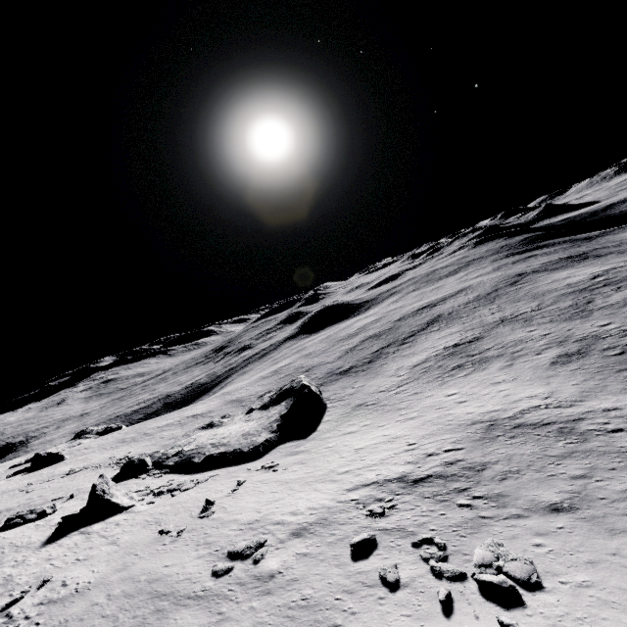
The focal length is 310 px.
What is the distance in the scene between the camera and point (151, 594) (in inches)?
575

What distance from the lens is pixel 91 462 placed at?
50219 millimetres

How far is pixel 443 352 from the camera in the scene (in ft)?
165

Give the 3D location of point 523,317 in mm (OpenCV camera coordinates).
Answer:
(32468, 681, 48438)

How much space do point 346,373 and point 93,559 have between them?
49409 millimetres

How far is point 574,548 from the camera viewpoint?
12.4 m

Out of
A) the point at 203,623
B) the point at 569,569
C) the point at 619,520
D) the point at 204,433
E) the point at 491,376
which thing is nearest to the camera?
the point at 569,569

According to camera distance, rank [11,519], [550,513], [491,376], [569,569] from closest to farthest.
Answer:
[569,569]
[550,513]
[11,519]
[491,376]

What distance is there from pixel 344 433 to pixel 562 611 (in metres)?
24.8

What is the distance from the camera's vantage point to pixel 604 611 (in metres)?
9.76

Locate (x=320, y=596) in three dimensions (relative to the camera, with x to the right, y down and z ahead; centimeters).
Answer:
(29, 1126, 1248)

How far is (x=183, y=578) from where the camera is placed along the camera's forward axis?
15.3 meters

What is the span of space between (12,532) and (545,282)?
265ft

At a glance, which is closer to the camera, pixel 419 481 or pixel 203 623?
pixel 203 623

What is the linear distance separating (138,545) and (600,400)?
32.8 metres

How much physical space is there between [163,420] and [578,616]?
8112 cm

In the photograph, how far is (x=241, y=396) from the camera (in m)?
77.3

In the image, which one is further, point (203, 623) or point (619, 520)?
point (619, 520)

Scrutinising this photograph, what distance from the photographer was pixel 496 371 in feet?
116

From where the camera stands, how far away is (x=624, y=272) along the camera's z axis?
49.3m

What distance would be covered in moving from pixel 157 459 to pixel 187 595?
3035cm

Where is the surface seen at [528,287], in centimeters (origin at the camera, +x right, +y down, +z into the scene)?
(4294, -518, 6259)

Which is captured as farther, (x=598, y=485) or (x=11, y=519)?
(x=11, y=519)
